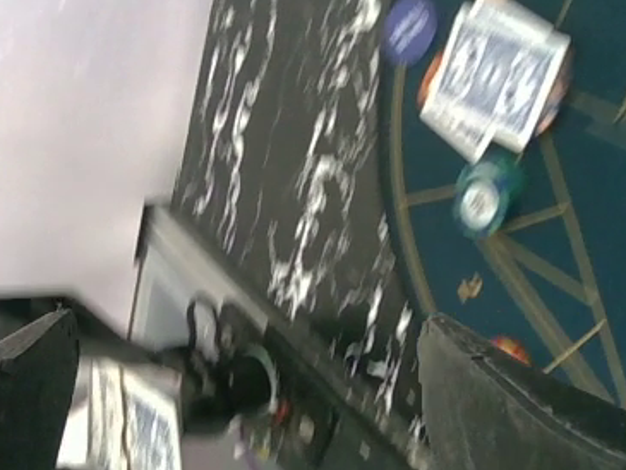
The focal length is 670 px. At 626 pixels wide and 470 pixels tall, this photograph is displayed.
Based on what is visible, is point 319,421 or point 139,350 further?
point 319,421

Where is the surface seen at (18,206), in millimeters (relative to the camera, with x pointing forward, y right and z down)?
(770, -351, -34)

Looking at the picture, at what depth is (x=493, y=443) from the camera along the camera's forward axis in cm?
10.4

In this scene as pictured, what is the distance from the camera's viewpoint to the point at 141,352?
31.5cm

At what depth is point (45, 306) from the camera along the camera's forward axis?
33.4 centimetres

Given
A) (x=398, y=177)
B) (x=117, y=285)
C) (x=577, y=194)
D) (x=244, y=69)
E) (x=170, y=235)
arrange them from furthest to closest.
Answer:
(x=117, y=285)
(x=170, y=235)
(x=244, y=69)
(x=398, y=177)
(x=577, y=194)

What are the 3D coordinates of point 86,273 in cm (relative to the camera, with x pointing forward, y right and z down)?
(88.1, -30.5, 5.2)

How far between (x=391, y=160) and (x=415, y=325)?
0.130 m

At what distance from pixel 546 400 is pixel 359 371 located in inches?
19.75

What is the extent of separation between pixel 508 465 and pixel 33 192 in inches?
30.29

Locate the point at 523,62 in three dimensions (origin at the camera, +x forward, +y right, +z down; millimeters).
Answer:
(415, 125, -103)

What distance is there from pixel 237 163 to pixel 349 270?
0.195m

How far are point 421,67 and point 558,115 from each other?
11.6 centimetres

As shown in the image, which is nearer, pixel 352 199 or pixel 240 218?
pixel 352 199

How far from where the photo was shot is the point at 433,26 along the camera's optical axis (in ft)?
1.603

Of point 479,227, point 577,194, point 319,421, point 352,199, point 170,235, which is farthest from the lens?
point 170,235

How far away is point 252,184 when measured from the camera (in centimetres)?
69.2

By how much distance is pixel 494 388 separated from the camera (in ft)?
0.337

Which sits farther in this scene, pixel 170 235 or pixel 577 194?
pixel 170 235

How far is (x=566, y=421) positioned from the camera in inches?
3.49

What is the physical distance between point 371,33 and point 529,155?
177 millimetres

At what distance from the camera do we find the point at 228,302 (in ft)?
2.455

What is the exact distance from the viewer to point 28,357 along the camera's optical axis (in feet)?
0.367
